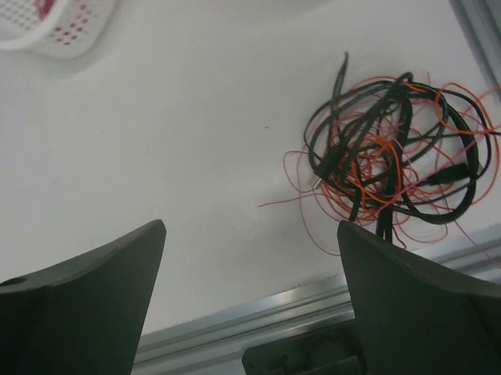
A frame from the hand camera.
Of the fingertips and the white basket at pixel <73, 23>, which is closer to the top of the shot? the white basket at pixel <73, 23>
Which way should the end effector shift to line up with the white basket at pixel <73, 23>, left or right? left
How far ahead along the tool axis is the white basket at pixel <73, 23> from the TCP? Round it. roughly 27 cm
